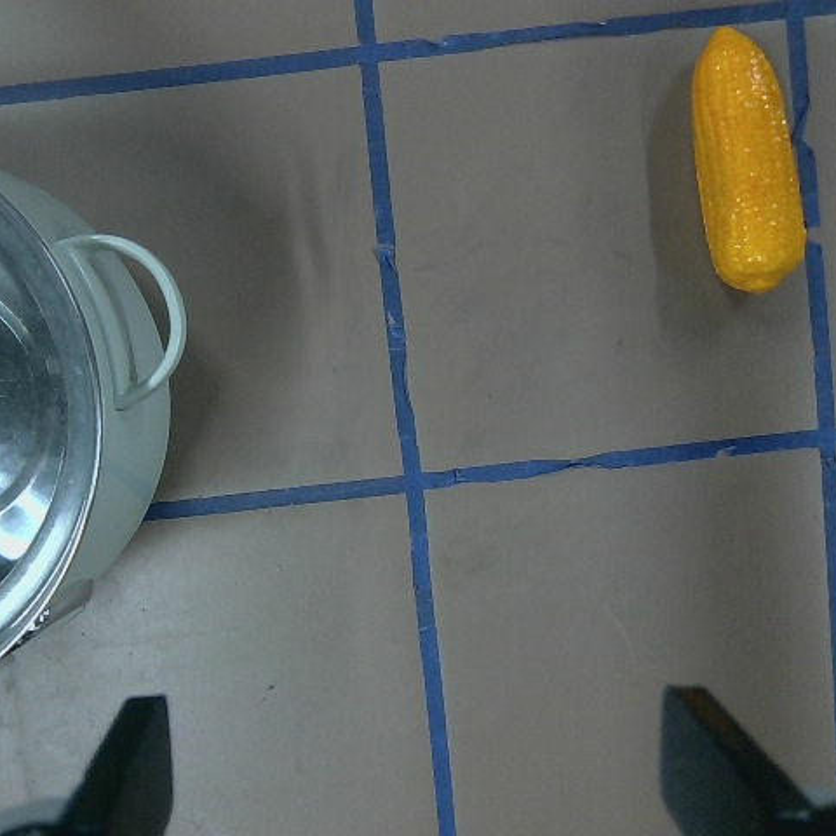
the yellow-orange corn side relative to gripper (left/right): Right.
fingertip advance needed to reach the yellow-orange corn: 27 centimeters.
